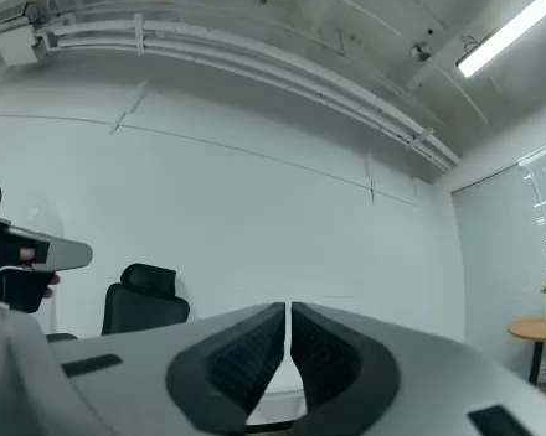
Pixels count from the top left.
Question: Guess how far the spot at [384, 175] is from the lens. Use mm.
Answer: around 2028 millimeters

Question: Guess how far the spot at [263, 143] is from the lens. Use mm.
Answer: around 1601 millimeters

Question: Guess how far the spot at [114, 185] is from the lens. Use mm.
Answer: around 1134 millimeters

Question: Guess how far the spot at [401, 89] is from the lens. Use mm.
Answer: around 1653 millimeters

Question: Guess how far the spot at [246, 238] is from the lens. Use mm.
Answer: around 1325 millimeters

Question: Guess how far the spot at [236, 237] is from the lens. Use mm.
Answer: around 1308 millimeters

